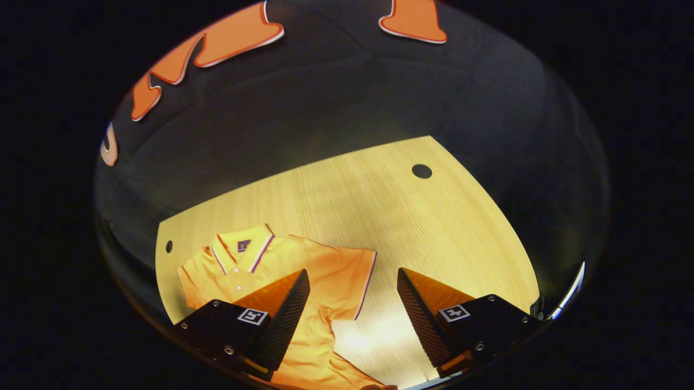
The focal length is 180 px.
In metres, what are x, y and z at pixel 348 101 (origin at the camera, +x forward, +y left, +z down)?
(0.306, -0.001, -0.230)

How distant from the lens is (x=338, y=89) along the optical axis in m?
0.273

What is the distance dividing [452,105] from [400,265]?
1.602 feet

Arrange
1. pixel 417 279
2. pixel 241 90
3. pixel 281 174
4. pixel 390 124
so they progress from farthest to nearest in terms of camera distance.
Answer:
1. pixel 281 174
2. pixel 390 124
3. pixel 241 90
4. pixel 417 279

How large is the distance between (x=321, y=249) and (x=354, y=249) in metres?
0.064

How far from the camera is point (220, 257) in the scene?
0.303 metres

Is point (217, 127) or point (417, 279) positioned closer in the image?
point (417, 279)

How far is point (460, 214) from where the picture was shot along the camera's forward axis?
0.325 metres

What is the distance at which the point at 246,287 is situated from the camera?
26.7 cm

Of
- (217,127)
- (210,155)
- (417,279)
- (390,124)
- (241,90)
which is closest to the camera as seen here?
(417,279)

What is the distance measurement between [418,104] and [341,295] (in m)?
0.501

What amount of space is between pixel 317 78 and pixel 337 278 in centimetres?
40.9

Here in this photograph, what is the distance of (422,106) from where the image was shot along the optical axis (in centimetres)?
35.5

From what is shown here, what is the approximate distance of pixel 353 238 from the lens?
1.077 ft

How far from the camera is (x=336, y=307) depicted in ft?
0.808

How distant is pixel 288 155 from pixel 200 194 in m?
0.319

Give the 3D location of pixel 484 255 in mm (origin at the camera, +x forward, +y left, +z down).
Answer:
(258, -280, 130)

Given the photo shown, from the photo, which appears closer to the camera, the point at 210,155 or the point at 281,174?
the point at 210,155

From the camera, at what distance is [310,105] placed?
0.952 ft

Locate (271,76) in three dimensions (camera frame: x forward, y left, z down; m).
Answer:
(0.201, 0.130, -0.238)

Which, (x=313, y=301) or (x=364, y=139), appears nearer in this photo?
(x=313, y=301)

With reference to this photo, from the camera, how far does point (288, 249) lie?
0.324m

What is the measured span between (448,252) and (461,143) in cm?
47.9
